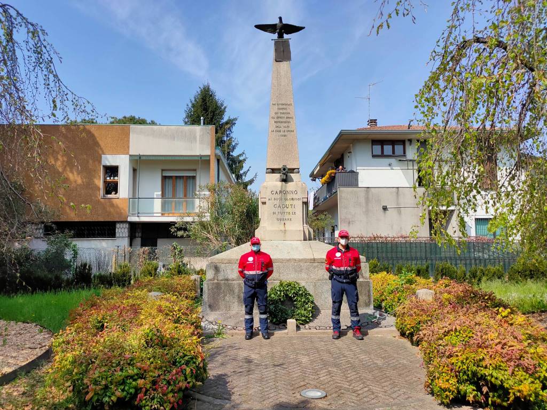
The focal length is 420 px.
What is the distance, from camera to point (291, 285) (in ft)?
28.4

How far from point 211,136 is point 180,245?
6.57 m

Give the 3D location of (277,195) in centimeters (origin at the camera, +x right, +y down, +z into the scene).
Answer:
(10, -23, 1050)

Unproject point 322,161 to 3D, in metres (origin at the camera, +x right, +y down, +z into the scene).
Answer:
(3.86, -3.44, 33.12)

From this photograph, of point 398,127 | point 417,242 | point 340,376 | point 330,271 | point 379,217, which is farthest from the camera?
point 398,127

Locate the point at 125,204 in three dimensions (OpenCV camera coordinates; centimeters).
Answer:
(-832, -5, 2366)

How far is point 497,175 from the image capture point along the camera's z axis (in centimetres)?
725

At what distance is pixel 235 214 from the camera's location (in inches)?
828

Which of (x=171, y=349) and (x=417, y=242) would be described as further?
(x=417, y=242)

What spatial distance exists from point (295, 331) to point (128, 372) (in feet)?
14.3

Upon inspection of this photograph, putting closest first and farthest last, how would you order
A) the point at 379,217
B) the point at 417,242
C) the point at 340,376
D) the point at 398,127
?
the point at 340,376 → the point at 417,242 → the point at 379,217 → the point at 398,127

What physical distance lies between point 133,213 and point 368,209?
1363 centimetres

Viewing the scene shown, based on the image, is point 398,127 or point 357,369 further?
point 398,127

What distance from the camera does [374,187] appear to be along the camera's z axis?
25.0m

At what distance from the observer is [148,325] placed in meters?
5.00

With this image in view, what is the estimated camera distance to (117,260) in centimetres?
2034

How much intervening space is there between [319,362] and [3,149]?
506cm

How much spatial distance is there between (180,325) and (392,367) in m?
2.97

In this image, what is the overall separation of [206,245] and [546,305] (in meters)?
15.1

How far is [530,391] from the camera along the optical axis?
3992 mm

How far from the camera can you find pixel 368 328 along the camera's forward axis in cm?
832

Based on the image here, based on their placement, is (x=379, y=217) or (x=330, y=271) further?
(x=379, y=217)

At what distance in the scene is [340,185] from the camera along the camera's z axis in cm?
2578
